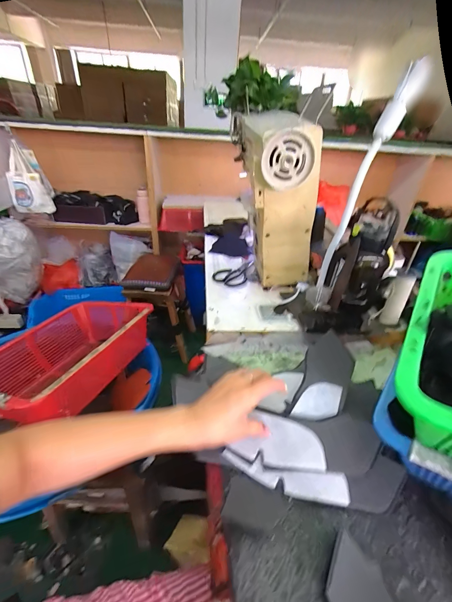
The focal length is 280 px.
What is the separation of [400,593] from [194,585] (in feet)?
0.85

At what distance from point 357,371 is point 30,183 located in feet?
6.52

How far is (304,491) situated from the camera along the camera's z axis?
36.1 cm

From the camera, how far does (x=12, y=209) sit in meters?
1.70

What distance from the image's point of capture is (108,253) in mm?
1933

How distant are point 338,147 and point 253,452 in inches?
71.21

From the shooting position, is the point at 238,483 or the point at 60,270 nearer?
the point at 238,483

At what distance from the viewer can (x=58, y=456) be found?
30.0cm

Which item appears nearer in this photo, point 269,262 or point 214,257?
point 269,262

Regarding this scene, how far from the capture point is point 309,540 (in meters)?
0.33

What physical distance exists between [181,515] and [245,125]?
1274mm

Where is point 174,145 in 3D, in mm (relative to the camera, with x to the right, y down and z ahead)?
(-323, -970, 1730)

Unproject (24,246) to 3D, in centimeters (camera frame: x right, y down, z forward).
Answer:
(-118.7, -32.4, 164.0)

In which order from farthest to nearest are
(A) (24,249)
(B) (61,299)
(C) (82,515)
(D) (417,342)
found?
(B) (61,299), (A) (24,249), (C) (82,515), (D) (417,342)

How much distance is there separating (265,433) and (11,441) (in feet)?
0.96

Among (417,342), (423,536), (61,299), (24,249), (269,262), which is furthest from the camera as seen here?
(61,299)

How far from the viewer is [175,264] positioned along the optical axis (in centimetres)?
167.3

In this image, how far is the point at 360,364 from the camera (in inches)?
24.32

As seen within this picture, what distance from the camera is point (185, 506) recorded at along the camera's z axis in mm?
960

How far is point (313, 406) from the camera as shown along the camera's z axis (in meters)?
0.42

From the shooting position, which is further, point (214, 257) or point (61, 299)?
point (61, 299)

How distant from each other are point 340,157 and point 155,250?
1335mm

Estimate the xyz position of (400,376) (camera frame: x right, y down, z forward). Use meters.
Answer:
(0.172, 0.074, 0.275)
